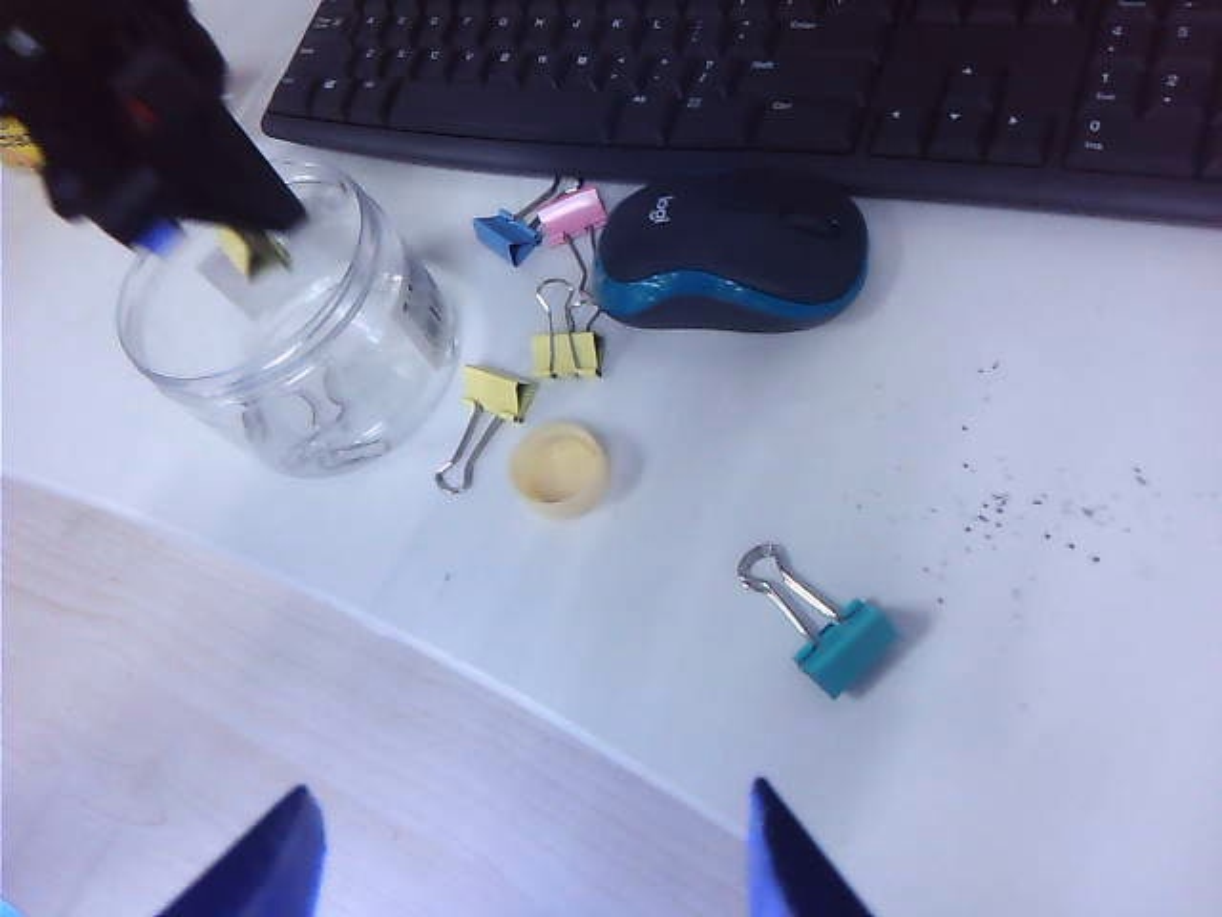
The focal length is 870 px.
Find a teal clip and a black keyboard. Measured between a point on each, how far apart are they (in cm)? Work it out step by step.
Teal clip: at (842, 650), depth ~ 23.7 cm
Black keyboard: at (1024, 104), depth ~ 29.4 cm
Gap in the image plane ~ 18.7 cm
Depth gap = 29.4 - 23.7 = 5.7 cm
Straight-line distance = sqrt(gap in the image plane**2 + depth gap**2) = sqrt(18.7**2 + 5.7**2) = 19.5 cm
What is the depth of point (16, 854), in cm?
36.4
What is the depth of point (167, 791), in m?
0.357
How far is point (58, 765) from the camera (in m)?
0.378
